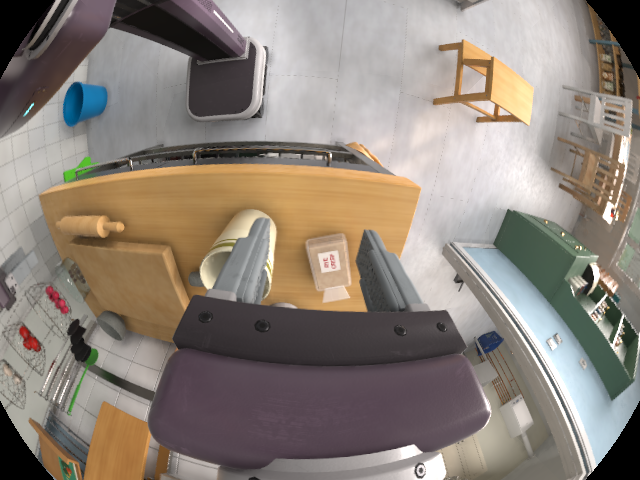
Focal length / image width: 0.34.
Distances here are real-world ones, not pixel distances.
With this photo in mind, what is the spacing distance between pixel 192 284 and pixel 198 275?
0.03m

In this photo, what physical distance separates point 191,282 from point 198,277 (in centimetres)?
2.4

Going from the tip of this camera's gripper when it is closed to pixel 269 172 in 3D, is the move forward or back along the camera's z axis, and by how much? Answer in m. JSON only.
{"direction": "forward", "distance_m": 0.216}

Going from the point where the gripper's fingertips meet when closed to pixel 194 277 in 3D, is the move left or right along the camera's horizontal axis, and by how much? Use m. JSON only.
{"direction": "left", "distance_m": 0.292}

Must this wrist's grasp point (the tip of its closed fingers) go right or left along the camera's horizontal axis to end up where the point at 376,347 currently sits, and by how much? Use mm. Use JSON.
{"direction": "right", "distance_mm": 20}

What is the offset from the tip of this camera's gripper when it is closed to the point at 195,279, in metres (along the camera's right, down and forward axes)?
(-0.289, 0.092, 0.290)

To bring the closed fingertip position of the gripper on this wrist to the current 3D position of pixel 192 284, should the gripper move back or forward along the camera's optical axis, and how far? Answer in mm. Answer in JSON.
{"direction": "forward", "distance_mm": 292}

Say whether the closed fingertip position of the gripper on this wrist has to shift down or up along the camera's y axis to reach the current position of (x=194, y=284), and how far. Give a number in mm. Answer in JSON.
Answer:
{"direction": "down", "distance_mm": 105}

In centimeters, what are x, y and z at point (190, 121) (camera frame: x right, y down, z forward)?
(-80.9, -74.0, 103.6)

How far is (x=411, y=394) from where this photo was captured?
0.138 feet

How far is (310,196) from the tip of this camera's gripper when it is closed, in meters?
0.26

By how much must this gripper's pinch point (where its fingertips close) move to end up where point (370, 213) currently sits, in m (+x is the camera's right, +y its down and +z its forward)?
(0.105, -0.054, 0.271)

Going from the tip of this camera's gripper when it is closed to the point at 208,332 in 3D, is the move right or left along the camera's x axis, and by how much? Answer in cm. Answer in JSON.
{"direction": "left", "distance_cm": 2.8}

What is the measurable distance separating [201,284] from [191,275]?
0.03 m

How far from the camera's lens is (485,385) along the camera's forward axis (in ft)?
7.25

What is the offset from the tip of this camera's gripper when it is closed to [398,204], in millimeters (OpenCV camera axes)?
(164, -73, 264)

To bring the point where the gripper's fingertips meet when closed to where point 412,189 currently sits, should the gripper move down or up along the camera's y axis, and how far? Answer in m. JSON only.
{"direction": "up", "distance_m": 0.103}

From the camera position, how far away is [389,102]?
1.08m

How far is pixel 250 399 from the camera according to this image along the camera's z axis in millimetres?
37

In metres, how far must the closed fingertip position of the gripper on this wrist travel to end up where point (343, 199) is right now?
0.27
